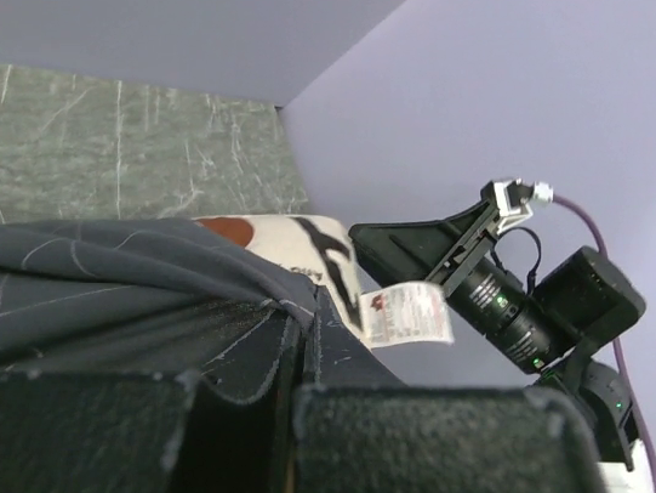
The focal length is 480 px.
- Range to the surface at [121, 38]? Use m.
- Approximately 0.659 m
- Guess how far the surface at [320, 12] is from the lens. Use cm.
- Approximately 75.2 cm
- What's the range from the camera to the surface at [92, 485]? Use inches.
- Approximately 1.2 in
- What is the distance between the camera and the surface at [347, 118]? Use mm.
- Approximately 904 mm
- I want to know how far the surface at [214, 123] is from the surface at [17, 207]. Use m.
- Approximately 0.369 m
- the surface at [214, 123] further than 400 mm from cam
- Yes
